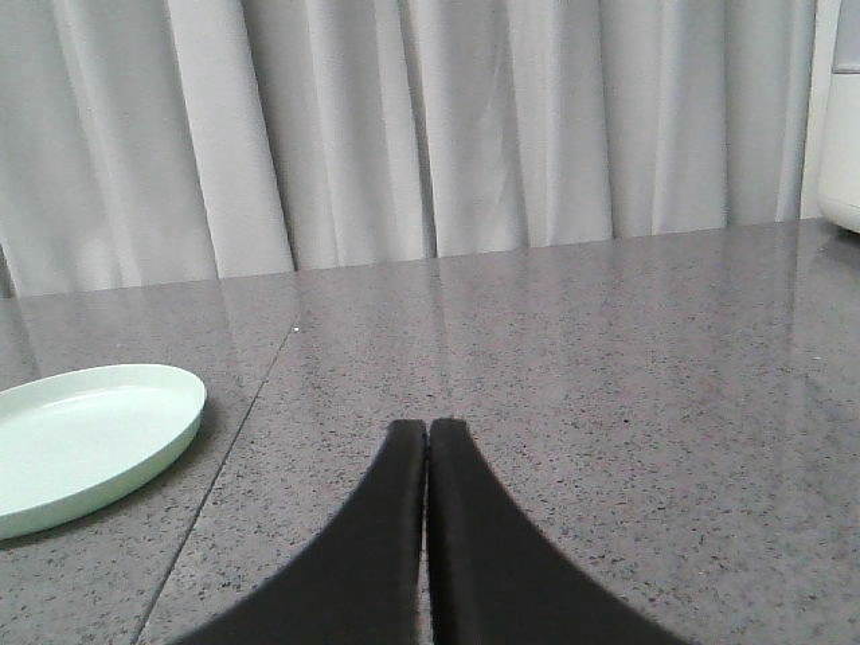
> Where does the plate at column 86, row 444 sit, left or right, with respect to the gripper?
Left
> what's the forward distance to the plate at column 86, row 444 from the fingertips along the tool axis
About 0.270 m
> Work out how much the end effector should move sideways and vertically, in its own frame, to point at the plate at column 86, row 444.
Left by 0.215 m, then down by 0.171 m
